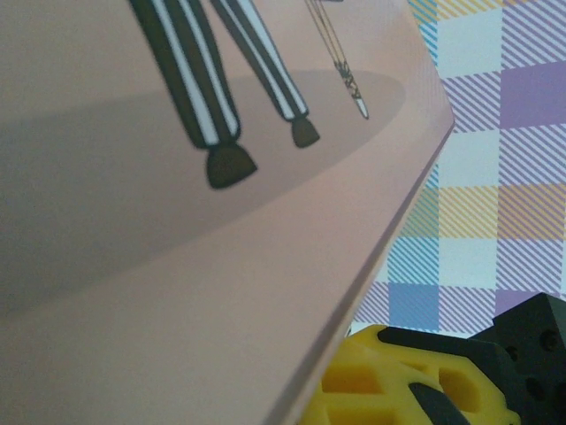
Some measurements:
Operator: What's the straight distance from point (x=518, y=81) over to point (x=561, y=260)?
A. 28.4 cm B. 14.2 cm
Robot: A
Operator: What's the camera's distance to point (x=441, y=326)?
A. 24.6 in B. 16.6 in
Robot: A
